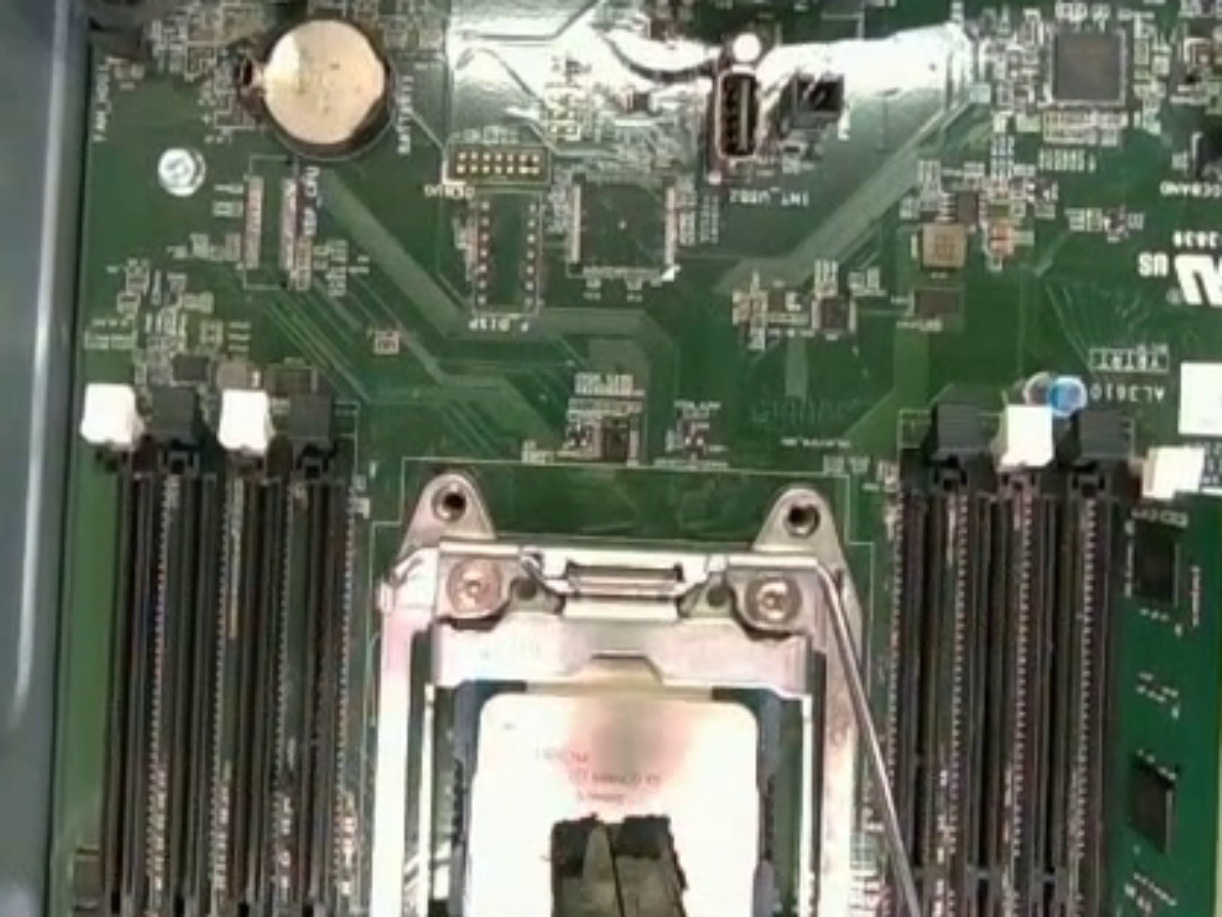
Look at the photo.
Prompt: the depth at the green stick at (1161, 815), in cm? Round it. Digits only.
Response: 16

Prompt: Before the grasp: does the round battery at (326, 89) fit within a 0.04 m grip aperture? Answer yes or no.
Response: yes

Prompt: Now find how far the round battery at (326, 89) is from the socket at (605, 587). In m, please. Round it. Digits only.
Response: 0.09

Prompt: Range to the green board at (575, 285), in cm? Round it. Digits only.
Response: 19

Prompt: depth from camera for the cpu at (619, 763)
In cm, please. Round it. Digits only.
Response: 18

